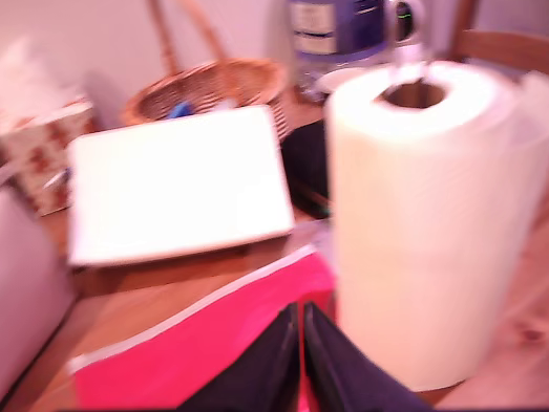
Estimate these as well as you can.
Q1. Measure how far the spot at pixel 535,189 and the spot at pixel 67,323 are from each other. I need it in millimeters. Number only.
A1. 418

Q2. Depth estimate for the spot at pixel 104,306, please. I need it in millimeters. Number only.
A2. 475

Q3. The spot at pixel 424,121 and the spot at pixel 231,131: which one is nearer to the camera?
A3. spot at pixel 424,121

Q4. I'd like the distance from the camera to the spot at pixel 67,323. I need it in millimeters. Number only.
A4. 464

